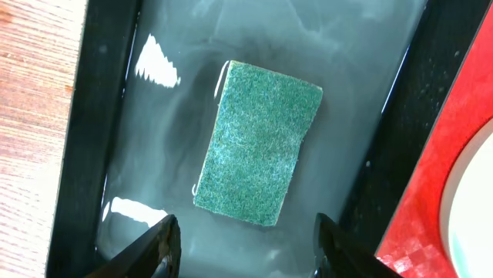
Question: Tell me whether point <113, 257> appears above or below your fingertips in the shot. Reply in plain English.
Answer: In the shot, point <113, 257> is below the fingertips.

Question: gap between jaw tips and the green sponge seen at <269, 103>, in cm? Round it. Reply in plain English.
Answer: Straight-line range from the fingertips to the green sponge seen at <269, 103>: 7 centimeters.

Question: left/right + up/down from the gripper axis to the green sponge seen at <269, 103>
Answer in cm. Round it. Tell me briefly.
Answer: Go 1 centimeter right and 3 centimeters up.

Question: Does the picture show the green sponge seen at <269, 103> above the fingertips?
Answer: Yes.

